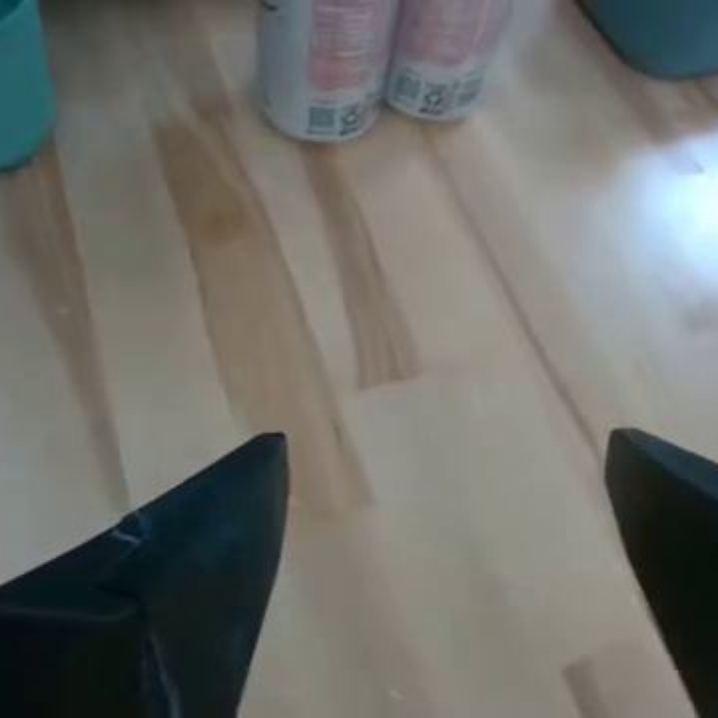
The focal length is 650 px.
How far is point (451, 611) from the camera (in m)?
0.24
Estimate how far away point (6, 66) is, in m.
0.25
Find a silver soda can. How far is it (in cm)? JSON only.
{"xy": [324, 38], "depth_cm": 28.7}
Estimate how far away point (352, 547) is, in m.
0.25
